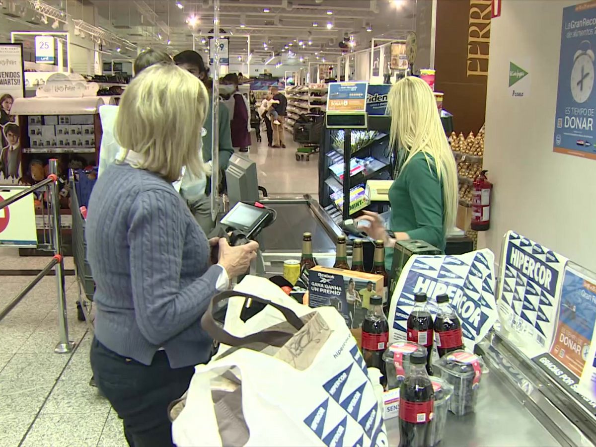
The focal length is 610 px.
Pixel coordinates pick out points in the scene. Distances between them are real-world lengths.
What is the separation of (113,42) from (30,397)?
21.1 meters

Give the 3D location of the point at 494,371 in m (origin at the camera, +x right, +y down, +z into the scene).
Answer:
(0.57, 0.43, 1.78)

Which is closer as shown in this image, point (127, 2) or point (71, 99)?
point (71, 99)

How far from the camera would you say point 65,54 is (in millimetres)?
13070

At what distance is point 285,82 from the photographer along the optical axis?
31953mm

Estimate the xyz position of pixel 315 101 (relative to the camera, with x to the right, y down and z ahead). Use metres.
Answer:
(0.58, -4.06, 20.36)

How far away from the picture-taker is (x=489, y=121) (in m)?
5.85

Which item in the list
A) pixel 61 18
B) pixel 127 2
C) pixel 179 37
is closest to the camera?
pixel 61 18

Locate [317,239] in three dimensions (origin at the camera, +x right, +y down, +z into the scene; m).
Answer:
(0.11, 0.09, 3.48)

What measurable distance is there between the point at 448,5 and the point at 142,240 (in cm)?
677

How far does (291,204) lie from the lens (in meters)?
4.54

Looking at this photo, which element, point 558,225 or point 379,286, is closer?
point 379,286

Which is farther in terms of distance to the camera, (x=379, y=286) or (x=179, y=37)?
(x=179, y=37)

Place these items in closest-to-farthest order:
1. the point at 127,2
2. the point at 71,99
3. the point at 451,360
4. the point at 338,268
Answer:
1. the point at 451,360
2. the point at 338,268
3. the point at 71,99
4. the point at 127,2

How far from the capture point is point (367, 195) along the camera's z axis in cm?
458

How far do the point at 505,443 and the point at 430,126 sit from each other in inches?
57.2

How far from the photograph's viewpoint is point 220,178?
461 centimetres

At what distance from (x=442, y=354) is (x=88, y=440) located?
2126 mm

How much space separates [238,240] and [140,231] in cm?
51

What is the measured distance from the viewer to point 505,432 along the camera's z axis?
59.0 inches

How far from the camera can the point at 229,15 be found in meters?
21.9

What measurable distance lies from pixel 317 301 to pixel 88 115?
5.03m

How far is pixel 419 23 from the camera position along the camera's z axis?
342 inches
